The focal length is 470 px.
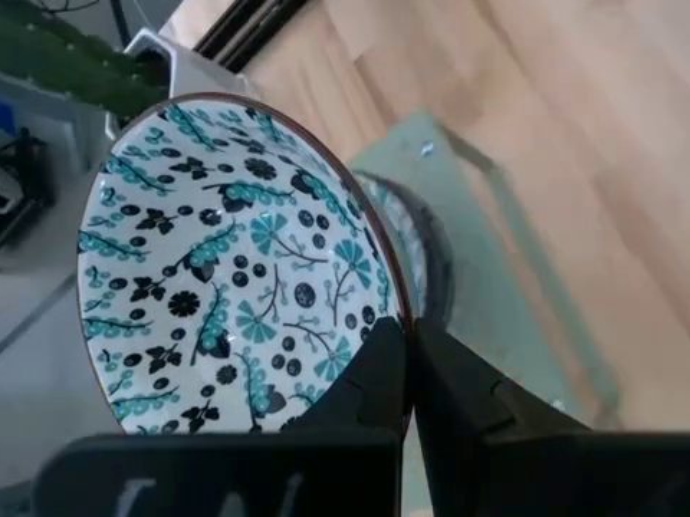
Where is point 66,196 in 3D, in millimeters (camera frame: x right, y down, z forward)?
(-1624, -366, 2790)

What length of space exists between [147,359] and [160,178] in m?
0.062

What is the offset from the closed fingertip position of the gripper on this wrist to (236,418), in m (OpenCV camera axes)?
(-0.053, 0.035, 0.053)

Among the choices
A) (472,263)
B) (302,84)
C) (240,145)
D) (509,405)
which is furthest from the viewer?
(302,84)

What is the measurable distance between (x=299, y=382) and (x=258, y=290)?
36 millimetres

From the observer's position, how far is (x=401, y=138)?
0.309 m

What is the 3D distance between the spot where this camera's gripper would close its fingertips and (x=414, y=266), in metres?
0.101

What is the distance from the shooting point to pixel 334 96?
1.780 ft

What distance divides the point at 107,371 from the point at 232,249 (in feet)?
0.186

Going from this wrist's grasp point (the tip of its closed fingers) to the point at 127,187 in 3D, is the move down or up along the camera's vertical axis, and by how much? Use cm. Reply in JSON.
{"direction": "up", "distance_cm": 4.3}

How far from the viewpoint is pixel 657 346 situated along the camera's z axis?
0.340m

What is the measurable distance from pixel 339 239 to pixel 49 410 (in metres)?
3.195

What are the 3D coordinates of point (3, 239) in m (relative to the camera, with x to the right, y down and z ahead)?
(-2.194, -0.125, 3.080)

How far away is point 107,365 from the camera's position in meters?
0.156

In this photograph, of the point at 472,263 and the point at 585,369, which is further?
the point at 585,369

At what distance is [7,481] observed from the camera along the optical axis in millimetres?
2918

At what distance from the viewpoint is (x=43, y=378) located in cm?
277.5

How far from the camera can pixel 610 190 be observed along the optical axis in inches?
14.49

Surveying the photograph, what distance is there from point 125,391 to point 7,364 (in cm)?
360.4

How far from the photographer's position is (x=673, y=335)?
0.335 m

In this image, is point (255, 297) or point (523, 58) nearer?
point (255, 297)

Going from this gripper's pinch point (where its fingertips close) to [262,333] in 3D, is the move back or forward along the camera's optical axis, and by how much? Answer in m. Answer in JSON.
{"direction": "forward", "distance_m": 0.059}

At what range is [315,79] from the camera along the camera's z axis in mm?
561

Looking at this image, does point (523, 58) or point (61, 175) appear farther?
point (61, 175)

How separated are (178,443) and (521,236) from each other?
41.0cm

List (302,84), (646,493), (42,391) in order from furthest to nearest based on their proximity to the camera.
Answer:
(42,391), (302,84), (646,493)

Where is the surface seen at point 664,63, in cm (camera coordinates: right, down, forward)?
(25.3, -15.4, 35.3)
